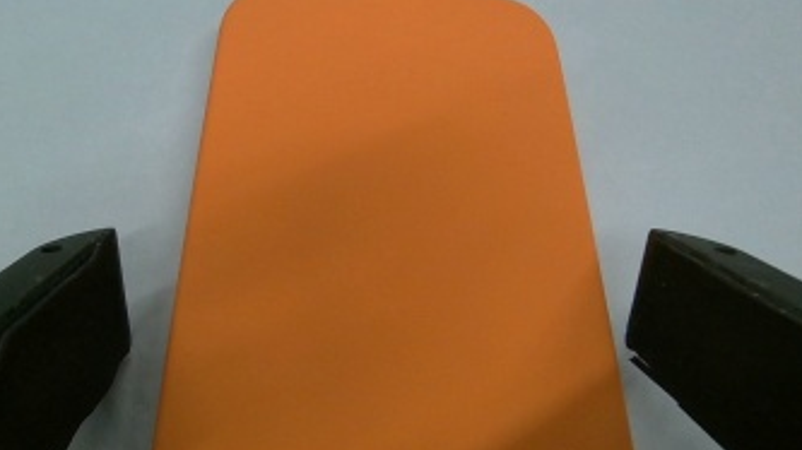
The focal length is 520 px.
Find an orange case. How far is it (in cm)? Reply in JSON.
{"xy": [391, 403], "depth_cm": 8.4}
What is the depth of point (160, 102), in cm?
11.8
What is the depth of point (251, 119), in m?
0.105
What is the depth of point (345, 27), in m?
0.115
